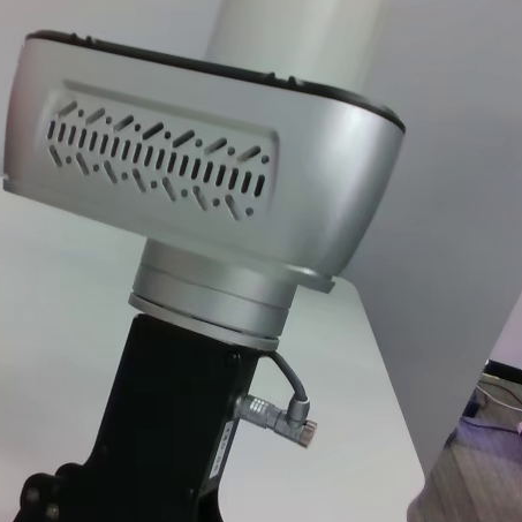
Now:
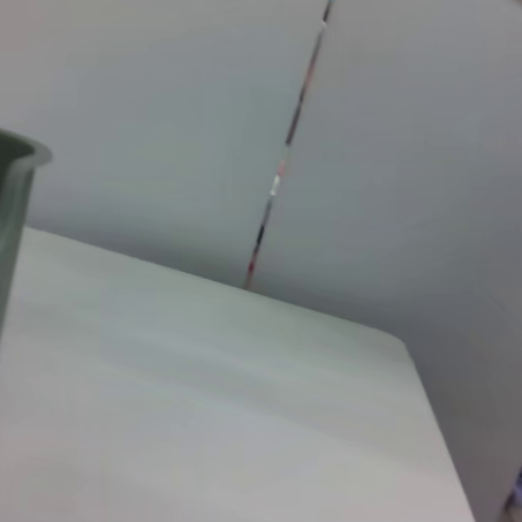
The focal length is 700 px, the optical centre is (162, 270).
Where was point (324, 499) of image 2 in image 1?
[269, 438]
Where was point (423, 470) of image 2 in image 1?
[367, 410]
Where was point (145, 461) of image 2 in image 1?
[91, 403]
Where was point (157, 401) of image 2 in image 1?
[105, 345]
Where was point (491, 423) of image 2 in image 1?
[436, 366]
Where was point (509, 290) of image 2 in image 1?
[458, 237]
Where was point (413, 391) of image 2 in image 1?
[360, 334]
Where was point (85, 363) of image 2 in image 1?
[32, 307]
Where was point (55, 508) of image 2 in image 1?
out of view
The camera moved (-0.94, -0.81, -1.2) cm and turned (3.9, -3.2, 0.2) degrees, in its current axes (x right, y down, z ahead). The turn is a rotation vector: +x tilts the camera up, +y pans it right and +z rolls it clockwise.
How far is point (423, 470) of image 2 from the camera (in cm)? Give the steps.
Match in image 1: (367, 410)
Lens distortion: small
Without the rotation = (367, 410) rotated by (-3.9, 3.2, -0.2) degrees = (415, 463)
Shift in x = 415 - 423 = -8 px, too small to triangulate
Estimated depth ~ 55.2 cm
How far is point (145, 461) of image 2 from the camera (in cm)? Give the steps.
Match in image 1: (91, 403)
Lens distortion: small
Without the rotation = (91, 403) rotated by (-3.9, 3.2, -0.2) degrees = (130, 453)
Shift in x = 130 - 145 = -15 px
Pixels from centre = 130 - 162 = -32 px
Depth = (focal length * move right - pixels from centre * move ahead) / shift = (700 * (-0.94) - (-32) * (-1.2)) / (-15) = (-658 - 38.4) / (-15) = -696.4 / (-15) = 46.4 cm
